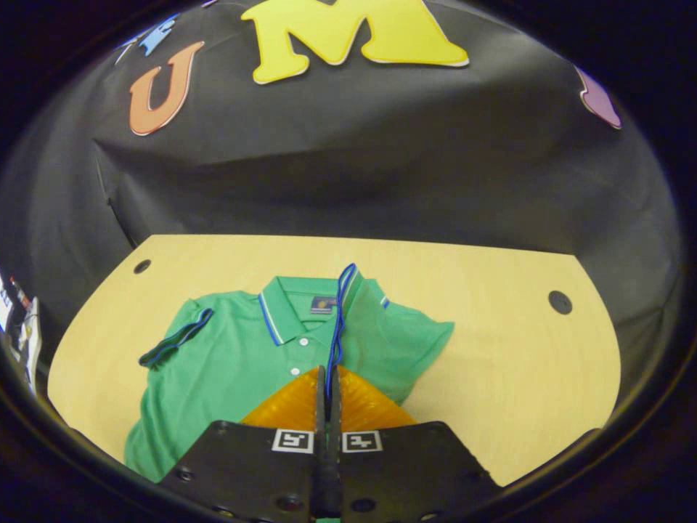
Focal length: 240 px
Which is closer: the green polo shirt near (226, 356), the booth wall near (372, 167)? green polo shirt
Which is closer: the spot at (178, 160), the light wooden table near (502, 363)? light wooden table near (502, 363)
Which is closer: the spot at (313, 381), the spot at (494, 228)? spot at (313, 381)
